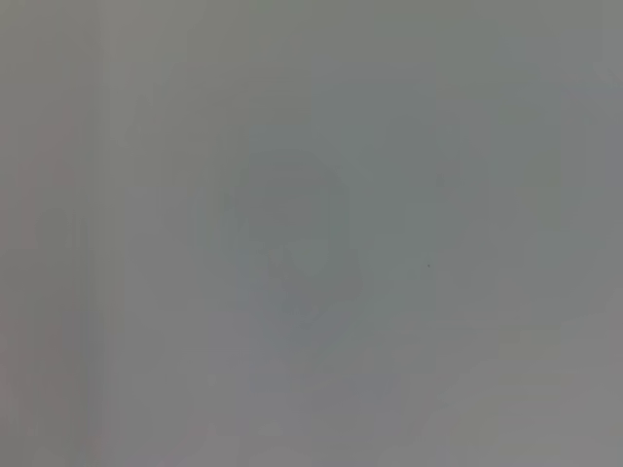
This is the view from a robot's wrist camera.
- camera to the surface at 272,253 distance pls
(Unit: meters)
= 0.423
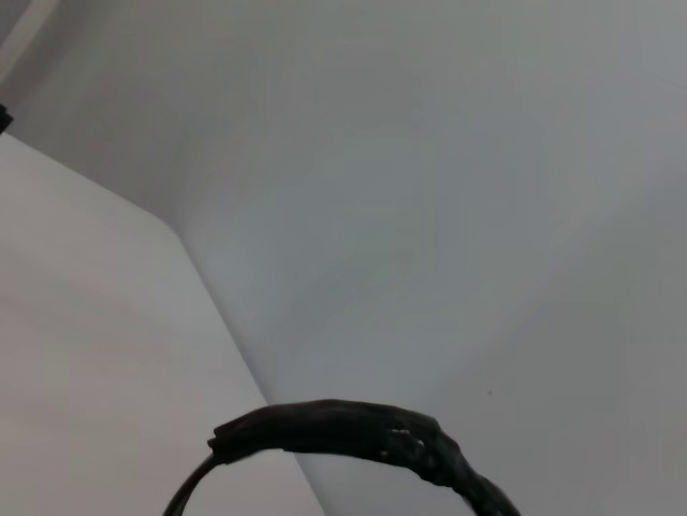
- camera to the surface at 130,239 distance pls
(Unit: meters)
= 0.680
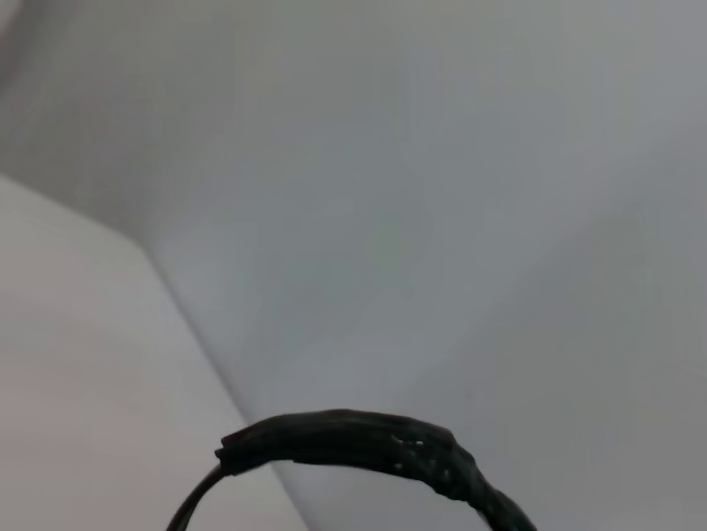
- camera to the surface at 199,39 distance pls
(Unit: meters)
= 0.873
